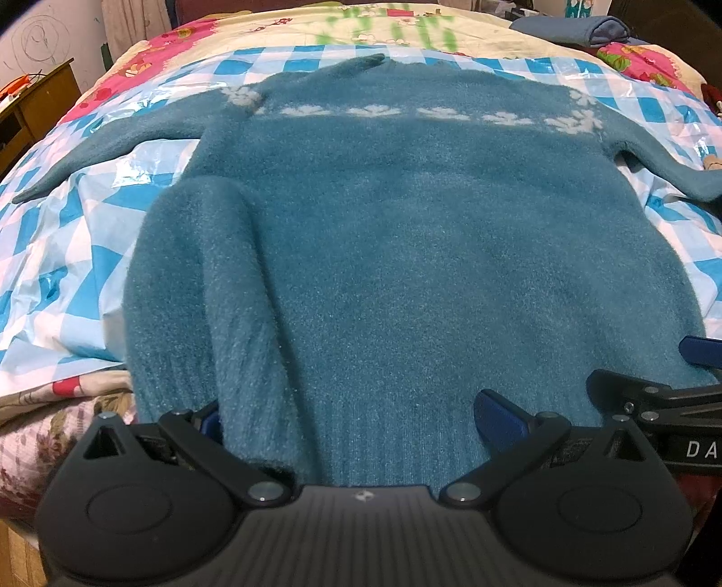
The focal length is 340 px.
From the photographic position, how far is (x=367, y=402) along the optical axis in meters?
0.14

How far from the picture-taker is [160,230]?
0.16m

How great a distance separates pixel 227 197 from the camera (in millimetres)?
170

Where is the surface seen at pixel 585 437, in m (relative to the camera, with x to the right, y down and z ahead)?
(0.064, 0.036, 0.077)

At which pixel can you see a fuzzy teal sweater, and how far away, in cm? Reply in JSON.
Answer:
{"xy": [384, 235], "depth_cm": 19.3}

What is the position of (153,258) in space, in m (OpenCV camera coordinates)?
(-0.110, -0.029, 0.149)

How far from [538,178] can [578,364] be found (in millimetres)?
171

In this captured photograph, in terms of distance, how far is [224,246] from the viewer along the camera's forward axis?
0.14 m

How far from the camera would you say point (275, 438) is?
3.54 inches

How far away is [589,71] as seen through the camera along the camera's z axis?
0.40 metres

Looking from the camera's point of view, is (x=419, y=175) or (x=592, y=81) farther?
(x=592, y=81)

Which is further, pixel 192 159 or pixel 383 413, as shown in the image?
pixel 192 159

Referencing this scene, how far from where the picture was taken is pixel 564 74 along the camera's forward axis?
1.390 ft

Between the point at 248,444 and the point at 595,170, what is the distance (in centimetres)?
34.9

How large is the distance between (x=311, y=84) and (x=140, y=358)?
1.186ft

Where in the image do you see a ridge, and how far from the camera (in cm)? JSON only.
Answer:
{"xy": [234, 271], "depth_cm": 13.2}

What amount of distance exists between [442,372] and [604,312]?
11.3 cm

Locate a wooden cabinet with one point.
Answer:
(32, 104)

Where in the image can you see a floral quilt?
(158,49)

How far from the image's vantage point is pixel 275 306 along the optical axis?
0.16 metres

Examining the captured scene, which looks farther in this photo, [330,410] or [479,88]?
[479,88]
